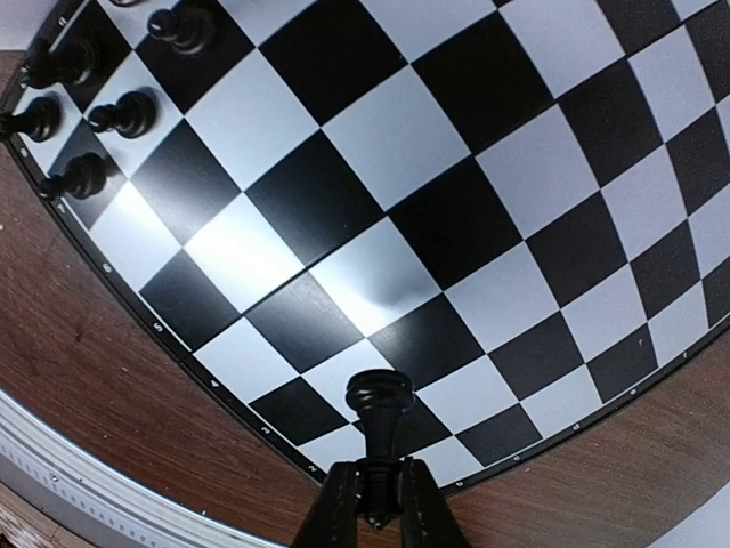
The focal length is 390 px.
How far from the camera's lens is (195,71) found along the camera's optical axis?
9.9 cm

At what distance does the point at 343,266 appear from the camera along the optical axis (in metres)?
0.12

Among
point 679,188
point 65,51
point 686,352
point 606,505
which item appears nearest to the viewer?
point 65,51

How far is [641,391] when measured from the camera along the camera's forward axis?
0.14m

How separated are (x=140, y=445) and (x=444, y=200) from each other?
22.8 centimetres

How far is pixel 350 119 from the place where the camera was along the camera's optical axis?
105mm

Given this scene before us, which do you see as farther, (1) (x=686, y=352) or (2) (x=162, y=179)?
(1) (x=686, y=352)

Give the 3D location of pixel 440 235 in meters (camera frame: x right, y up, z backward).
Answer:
(0.022, 0.011, -0.118)

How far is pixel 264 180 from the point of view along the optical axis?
11.3 cm

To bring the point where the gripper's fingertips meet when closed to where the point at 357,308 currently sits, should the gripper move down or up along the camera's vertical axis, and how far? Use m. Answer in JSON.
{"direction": "up", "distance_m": 0.042}

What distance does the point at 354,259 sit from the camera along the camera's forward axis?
0.403 ft

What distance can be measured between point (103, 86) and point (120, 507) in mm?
323

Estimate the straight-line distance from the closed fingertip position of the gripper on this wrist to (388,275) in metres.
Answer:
0.06

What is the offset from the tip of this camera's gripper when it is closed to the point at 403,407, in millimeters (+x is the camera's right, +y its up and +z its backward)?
(7, 19, -7)

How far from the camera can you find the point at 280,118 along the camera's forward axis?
105mm

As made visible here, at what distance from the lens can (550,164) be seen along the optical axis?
0.351 ft

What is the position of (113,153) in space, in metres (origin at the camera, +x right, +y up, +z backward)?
(-0.089, 0.041, -0.110)

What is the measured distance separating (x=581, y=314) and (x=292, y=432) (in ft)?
0.42

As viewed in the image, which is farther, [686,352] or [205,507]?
[205,507]

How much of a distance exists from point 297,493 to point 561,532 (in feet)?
0.68

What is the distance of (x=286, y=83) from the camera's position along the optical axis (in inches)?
3.96

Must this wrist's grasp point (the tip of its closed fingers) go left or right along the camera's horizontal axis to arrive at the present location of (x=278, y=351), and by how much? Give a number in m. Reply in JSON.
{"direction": "left", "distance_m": 0.036}

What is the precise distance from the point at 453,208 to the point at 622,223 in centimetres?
6.1

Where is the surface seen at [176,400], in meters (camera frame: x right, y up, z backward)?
(-0.101, -0.067, -0.177)

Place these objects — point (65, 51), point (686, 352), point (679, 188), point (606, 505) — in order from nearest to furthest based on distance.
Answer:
point (65, 51), point (679, 188), point (686, 352), point (606, 505)

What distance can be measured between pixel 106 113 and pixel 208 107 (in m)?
0.03

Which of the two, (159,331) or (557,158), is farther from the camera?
(159,331)
